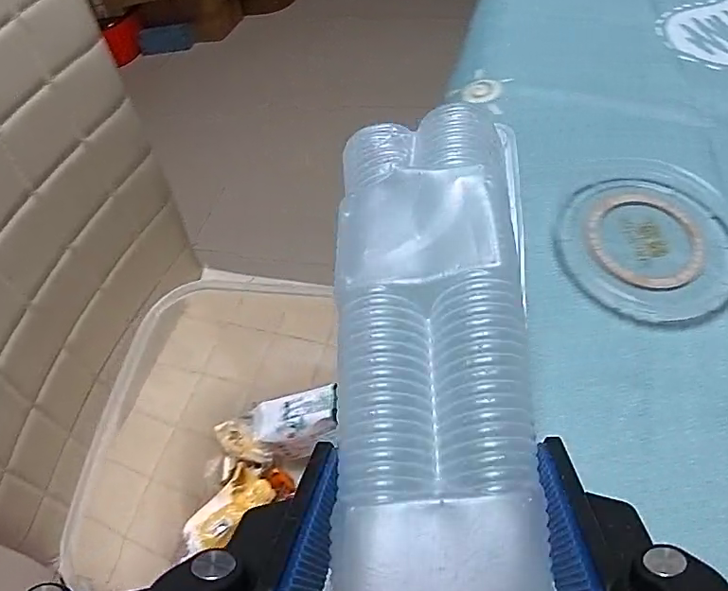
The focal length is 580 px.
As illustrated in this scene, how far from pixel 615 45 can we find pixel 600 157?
12.7 centimetres

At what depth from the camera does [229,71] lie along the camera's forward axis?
72.90 inches

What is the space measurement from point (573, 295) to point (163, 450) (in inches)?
14.28

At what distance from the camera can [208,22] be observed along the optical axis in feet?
6.381

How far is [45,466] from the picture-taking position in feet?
1.523

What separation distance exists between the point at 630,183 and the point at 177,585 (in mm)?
262

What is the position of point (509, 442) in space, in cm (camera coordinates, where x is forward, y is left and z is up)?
(11.0, -2.8, -2.9)

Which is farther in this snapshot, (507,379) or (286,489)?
(286,489)

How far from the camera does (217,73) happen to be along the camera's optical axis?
1.851 m

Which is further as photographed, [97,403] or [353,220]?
[97,403]

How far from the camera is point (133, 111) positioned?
488 mm

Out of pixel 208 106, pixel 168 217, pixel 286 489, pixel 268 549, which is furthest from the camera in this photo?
pixel 208 106

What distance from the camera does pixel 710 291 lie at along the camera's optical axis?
21.7 cm

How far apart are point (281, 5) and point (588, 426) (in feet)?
7.520

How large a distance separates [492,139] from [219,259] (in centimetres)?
124.0

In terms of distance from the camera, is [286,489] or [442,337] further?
[286,489]

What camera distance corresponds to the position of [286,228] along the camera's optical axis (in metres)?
1.360

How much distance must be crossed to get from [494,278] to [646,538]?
0.067 metres

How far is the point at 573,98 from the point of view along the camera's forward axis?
30.5 cm

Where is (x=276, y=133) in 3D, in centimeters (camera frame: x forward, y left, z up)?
(159.0, 25.3, 45.5)

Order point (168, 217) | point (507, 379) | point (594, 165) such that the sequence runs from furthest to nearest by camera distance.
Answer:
point (168, 217)
point (594, 165)
point (507, 379)

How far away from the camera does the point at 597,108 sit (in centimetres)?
29.7

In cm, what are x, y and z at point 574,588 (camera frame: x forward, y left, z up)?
(7.9, -3.2, -4.7)
